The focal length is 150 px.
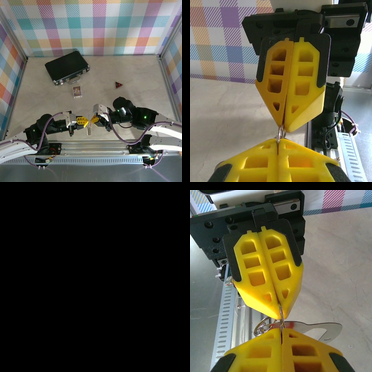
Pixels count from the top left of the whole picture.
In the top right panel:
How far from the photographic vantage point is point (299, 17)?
0.117 meters

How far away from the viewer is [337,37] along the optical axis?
13.1cm

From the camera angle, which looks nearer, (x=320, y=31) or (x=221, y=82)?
(x=320, y=31)

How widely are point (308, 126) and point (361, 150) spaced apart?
15.4 cm

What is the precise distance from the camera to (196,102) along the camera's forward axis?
0.582m

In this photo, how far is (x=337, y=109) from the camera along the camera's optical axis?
40.4 cm

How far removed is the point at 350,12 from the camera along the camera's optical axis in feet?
0.383

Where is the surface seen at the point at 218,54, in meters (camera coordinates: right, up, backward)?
(-0.338, 0.197, -0.790)

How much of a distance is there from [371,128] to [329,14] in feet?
1.528

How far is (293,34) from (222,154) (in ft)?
1.213

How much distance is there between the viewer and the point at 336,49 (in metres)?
0.137

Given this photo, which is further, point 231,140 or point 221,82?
point 221,82

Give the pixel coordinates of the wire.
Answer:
[281, 133]

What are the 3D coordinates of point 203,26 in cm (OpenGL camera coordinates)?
(-39.0, 32.4, -73.3)

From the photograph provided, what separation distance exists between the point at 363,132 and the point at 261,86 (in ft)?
1.516

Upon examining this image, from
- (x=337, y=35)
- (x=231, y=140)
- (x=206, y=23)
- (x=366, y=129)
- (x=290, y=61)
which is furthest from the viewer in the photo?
(x=206, y=23)

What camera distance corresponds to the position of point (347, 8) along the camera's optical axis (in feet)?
0.377

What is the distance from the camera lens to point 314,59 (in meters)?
0.103
